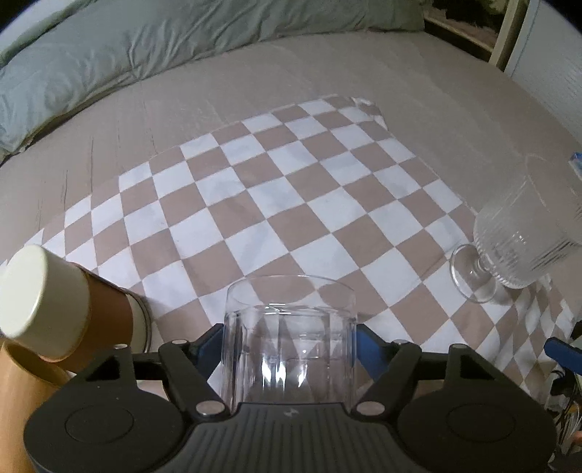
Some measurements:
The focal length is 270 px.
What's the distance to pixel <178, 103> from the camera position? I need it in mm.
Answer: That's 455mm.
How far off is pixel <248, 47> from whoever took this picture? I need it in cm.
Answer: It's about 60.1cm away.
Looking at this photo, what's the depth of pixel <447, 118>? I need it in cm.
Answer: Somewhere near 44.8cm.
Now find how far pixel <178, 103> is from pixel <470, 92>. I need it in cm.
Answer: They're about 75.6cm apart.
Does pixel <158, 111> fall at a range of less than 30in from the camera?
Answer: yes
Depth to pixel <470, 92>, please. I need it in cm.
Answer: Its depth is about 52.2cm.
